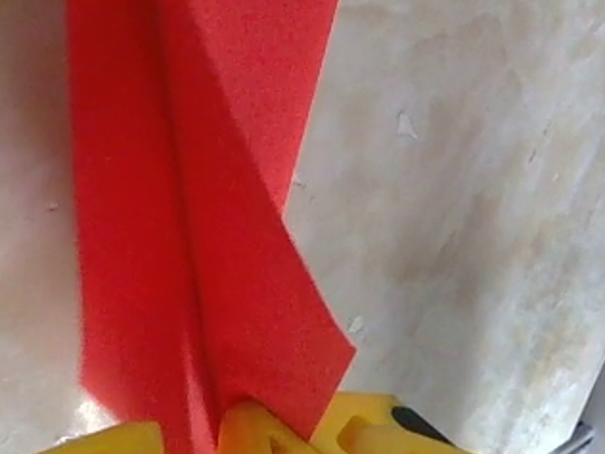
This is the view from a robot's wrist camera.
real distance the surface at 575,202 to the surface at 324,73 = 10 inches
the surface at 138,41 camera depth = 6 inches
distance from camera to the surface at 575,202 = 16 inches
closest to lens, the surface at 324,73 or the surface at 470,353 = The surface at 324,73
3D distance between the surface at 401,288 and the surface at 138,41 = 7 inches
